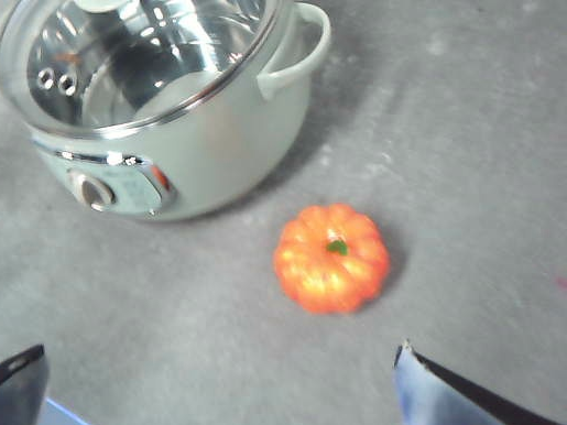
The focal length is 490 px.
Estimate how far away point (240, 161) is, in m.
0.389
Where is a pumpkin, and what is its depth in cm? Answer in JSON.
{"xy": [333, 259], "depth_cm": 35.0}
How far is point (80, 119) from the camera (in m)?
0.465
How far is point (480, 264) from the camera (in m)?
0.370
